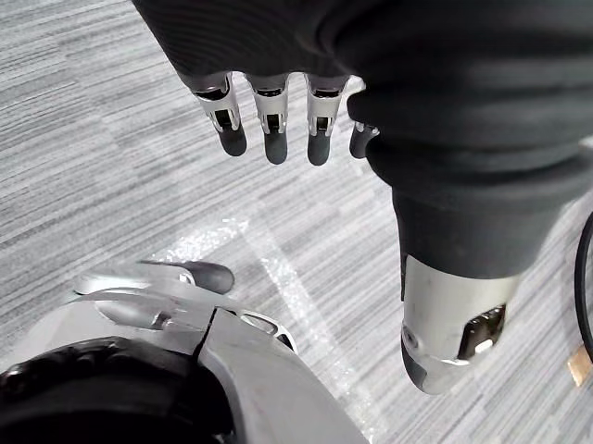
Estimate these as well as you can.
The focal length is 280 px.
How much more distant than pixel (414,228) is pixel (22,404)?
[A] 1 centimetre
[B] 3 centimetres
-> B
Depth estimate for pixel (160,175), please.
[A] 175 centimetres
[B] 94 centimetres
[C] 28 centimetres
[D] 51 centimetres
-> D
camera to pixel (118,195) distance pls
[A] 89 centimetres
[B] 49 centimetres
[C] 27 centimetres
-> B
